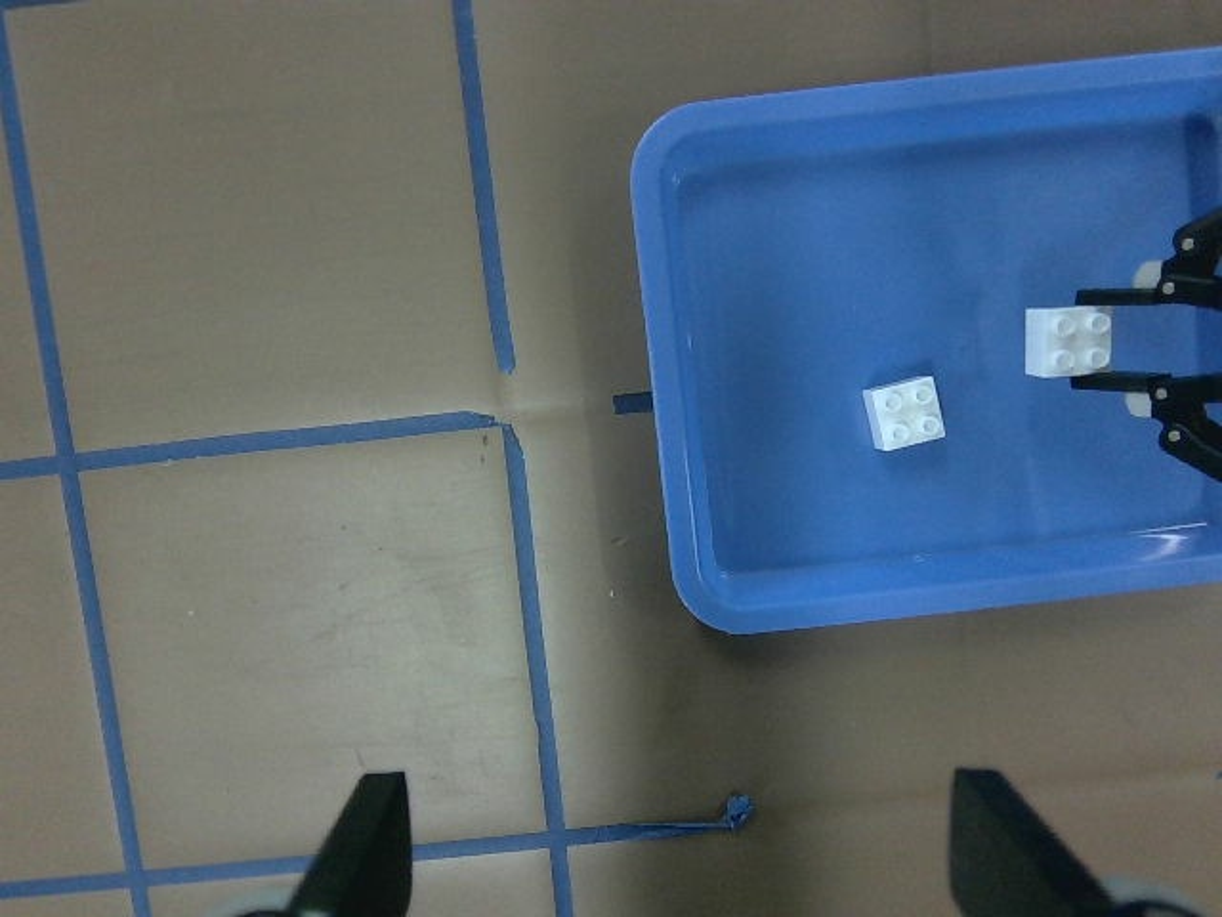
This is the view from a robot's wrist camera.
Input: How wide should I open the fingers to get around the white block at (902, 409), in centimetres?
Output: roughly 3.5 centimetres
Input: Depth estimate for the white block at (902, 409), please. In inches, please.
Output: roughly 18.0 inches
